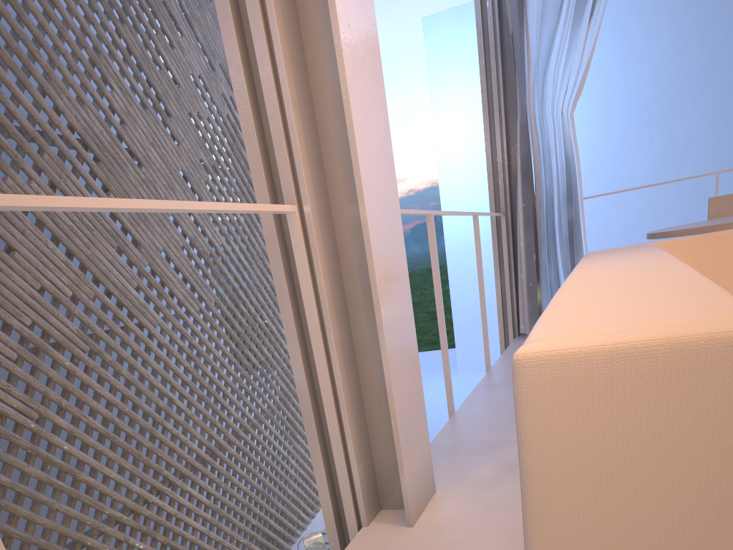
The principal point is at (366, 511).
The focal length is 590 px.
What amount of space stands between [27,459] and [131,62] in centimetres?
203

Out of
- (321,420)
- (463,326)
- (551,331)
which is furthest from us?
(463,326)

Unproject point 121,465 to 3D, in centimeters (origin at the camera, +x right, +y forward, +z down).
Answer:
(-108, 260, -21)

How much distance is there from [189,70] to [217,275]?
108cm

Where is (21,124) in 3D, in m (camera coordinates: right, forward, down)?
(-1.28, 2.18, -1.43)

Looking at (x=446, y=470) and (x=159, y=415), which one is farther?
(x=159, y=415)

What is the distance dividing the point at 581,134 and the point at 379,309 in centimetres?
816

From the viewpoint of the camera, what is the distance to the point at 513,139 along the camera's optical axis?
7.56 ft

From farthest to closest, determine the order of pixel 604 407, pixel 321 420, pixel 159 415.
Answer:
pixel 159 415, pixel 321 420, pixel 604 407

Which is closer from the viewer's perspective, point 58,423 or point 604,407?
point 604,407

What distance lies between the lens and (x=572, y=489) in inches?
12.2

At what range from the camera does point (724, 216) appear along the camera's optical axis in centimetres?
210

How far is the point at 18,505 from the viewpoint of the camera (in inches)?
84.4

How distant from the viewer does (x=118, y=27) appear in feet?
8.93

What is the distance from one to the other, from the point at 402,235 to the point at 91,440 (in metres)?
1.93

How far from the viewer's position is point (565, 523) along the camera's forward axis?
320 millimetres

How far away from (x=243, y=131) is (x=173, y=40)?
3211 millimetres

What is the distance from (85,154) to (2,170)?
485mm

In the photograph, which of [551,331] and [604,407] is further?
[551,331]

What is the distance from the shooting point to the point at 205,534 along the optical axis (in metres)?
3.23

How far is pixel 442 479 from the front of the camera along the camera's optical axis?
113cm

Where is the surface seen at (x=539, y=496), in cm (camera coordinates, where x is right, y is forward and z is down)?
(9, 32, -1)

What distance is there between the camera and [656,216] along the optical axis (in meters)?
7.30
